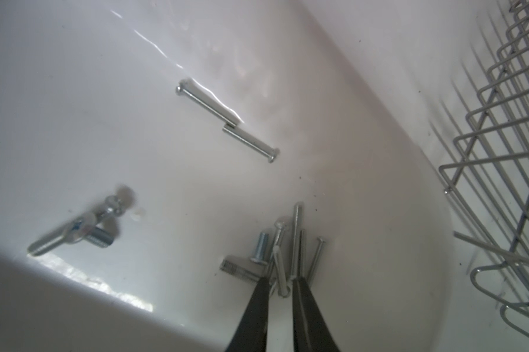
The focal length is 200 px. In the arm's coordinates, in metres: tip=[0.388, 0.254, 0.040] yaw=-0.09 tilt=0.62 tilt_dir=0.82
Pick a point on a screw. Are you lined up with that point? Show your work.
Screw: pixel (262, 241)
Spot straight below the gripper: (265, 266)
Offset right in the image ~ -0.002 m
Offset up in the image ~ 0.014 m
Image right, in the arm's axes = (cos(yaw), sin(yaw)) = (cos(-0.09), sin(-0.09)) = (0.996, -0.090)
Image up, in the arm's axes = (-sin(yaw), cos(yaw)) = (0.090, 0.996)
Move = offset right * image right + offset up * image up = -0.002 * (0.996, -0.090) + 0.014 * (0.090, 0.996) = (-0.001, 0.014) m
Goal = tip + move = (0.388, 0.254) + (-0.001, 0.014) = (0.387, 0.268) m
Length of the move = sqrt((-0.001)**2 + 0.014**2) = 0.014 m
Lined up (within 0.02 m)? 0.014 < 0.02, so yes
